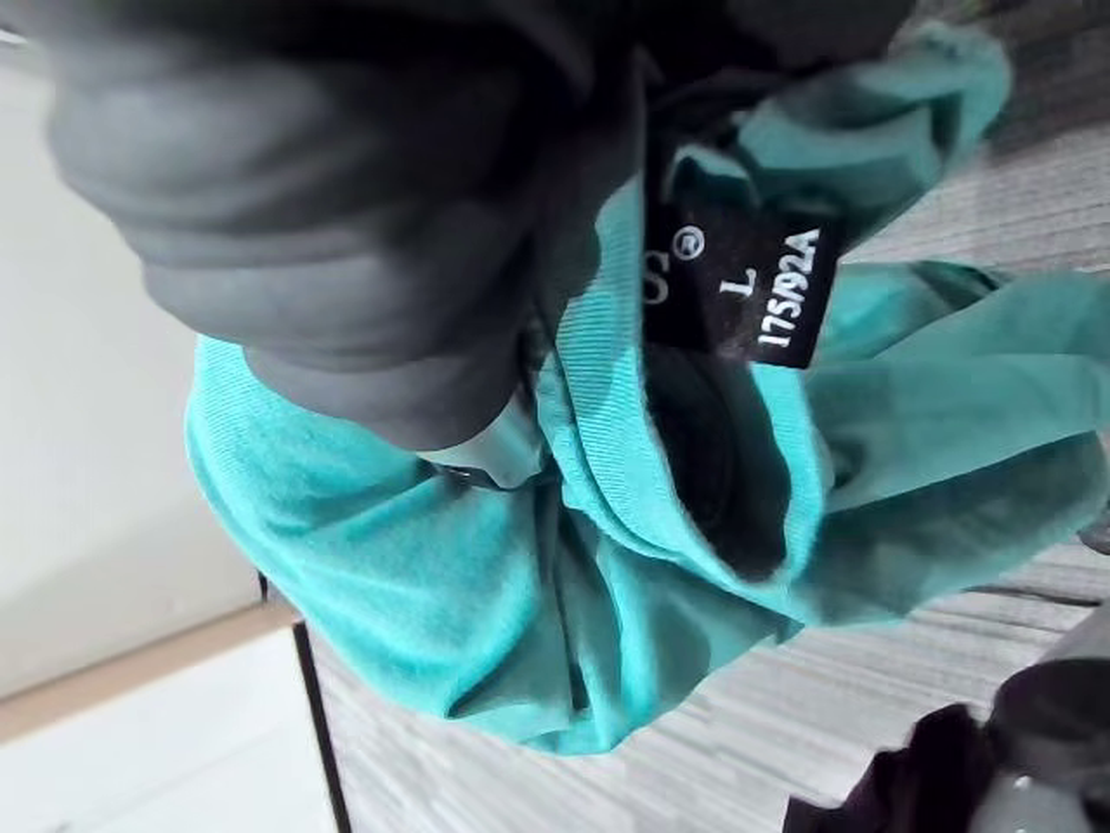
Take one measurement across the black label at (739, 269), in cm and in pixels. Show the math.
Actual span ~ 2.2 cm
Edges: (729, 357), (747, 214)
Span in the image = sqrt((747 - 729)**2 + (357 - 214)**2) = 144 px
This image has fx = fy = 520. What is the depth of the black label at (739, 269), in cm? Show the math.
Distance from the camera = focal length * actual span / span in the image = 520 * 2.2 / 144 = 7.9 cm
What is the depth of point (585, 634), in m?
0.12
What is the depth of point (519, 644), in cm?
11.2
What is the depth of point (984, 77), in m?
0.08
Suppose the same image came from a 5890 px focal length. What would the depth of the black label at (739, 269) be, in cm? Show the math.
Distance from the camera = focal length * actual span / span in the image = 5890 * 2.2 / 144 = 90.0 cm
